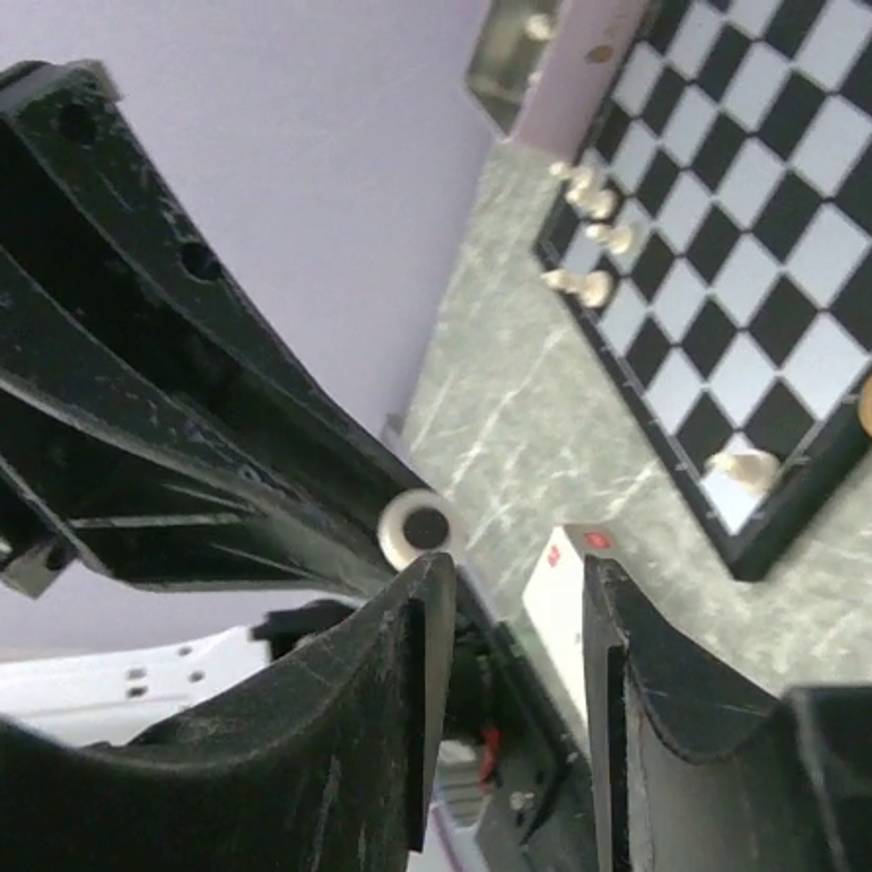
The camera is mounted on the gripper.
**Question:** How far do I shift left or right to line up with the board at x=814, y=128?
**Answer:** right: 114 millimeters

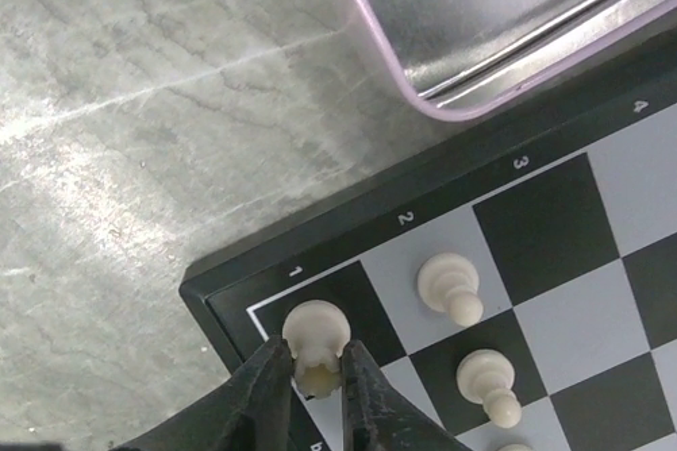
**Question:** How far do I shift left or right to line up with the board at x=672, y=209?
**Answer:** right: 93 millimeters

